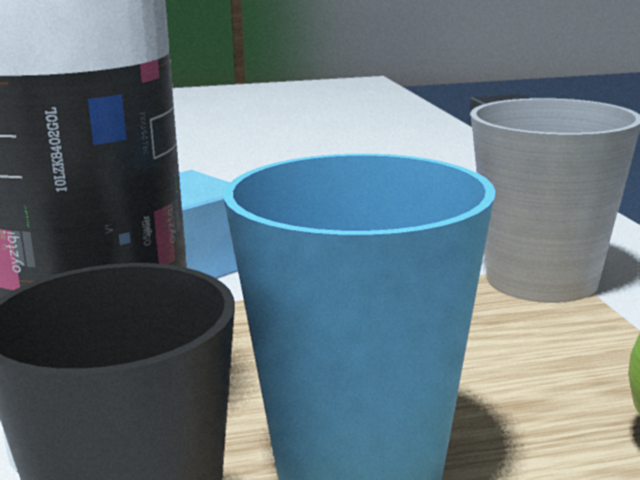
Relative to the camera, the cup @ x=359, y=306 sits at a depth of 25.1 cm.
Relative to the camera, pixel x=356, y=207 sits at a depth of 32.5 cm.
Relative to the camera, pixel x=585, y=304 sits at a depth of 44.8 cm.
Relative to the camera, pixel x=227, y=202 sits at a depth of 27.0 cm.
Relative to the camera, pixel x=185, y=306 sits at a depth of 27.0 cm.
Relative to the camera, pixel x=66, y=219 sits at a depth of 27.4 cm.
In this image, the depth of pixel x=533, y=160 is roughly 41.6 cm.
